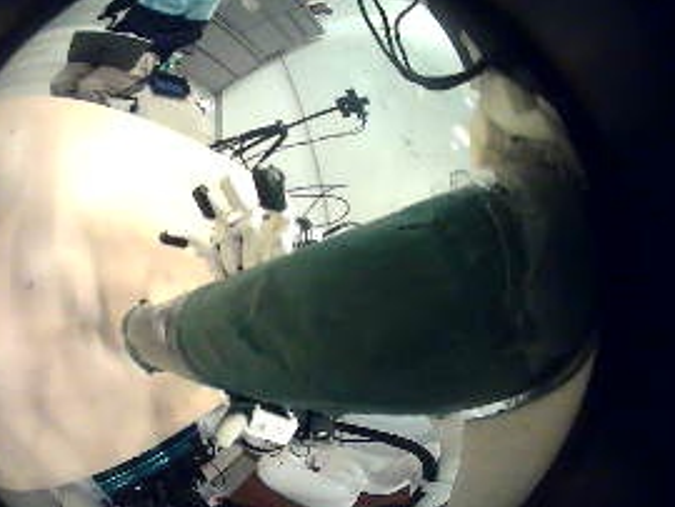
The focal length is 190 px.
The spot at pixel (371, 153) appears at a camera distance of 109 cm.
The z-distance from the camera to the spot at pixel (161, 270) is 26 cm.
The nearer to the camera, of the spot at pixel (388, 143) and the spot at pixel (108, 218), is the spot at pixel (108, 218).
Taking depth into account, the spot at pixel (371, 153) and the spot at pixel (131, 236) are 119 cm apart.
